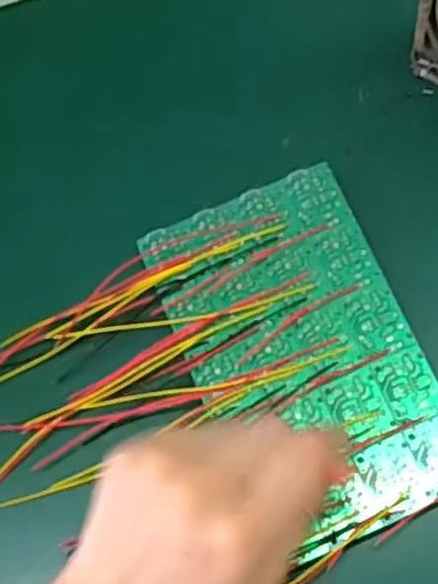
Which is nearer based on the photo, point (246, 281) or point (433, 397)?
point (433, 397)

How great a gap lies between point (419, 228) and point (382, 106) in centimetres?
7.3

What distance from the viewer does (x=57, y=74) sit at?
0.45 meters

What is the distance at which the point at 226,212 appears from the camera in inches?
15.16

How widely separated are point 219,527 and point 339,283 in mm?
151

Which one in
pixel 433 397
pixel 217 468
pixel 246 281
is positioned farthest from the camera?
pixel 246 281

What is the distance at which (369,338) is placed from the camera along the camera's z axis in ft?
1.15

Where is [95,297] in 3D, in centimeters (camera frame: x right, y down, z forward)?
(-5.7, 0.4, 37.4)

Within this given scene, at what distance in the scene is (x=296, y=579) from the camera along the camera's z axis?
31.0 cm

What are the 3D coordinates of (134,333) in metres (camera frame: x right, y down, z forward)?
(-0.039, 0.021, 0.372)

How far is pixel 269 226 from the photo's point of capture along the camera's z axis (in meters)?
0.38

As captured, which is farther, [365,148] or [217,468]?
[365,148]

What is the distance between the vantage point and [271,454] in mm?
266

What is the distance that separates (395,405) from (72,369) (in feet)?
0.51

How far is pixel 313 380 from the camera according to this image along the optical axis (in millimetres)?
347

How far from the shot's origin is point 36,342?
1.247 ft

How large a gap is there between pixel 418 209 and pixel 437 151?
0.04 m

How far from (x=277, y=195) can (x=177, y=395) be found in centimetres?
11.2

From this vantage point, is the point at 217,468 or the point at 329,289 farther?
the point at 329,289

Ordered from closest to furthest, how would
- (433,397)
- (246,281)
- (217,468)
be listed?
(217,468), (433,397), (246,281)

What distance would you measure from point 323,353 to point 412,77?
0.550ft

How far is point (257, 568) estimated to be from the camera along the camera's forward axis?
0.867ft

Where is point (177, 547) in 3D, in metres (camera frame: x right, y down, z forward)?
(-0.014, 0.089, 0.259)
